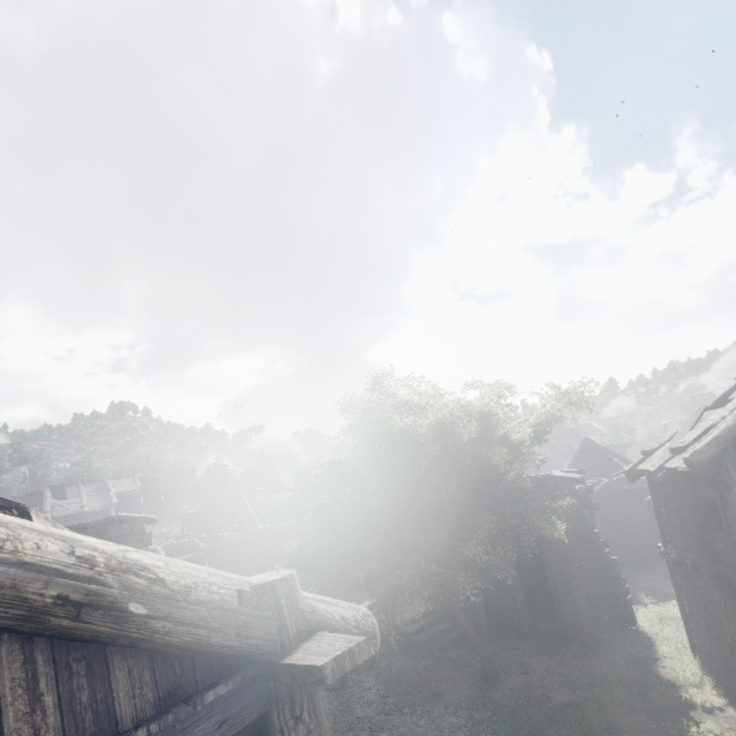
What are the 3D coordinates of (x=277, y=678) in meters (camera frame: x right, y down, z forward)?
(-0.62, 2.16, 2.91)

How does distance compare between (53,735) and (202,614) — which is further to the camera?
(202,614)

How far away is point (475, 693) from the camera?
13.6 metres

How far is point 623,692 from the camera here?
12097mm

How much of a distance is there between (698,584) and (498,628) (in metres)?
9.82

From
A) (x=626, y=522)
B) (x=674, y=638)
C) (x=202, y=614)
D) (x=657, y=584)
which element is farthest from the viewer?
(x=626, y=522)

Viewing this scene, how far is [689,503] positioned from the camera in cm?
1221

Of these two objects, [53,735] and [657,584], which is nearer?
[53,735]

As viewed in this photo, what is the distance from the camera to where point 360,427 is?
14855 millimetres

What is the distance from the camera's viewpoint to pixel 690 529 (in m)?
12.3

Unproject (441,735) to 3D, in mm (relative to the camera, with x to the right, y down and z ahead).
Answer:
(2106, 10505, 11720)

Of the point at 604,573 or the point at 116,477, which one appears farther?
the point at 116,477

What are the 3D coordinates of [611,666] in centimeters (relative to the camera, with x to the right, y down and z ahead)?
(865, 1066, 1451)

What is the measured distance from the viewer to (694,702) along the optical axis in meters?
11.6

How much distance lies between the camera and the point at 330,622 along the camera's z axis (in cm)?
344

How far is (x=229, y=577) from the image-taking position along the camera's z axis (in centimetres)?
311

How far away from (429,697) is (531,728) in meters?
3.75

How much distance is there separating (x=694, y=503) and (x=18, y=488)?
76.4 metres

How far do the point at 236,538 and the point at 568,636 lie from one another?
22227mm

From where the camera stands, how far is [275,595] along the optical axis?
316 cm

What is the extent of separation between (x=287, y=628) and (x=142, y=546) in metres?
14.1

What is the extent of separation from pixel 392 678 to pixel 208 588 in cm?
1607

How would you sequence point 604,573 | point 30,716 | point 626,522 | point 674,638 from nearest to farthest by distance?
point 30,716 < point 674,638 < point 604,573 < point 626,522
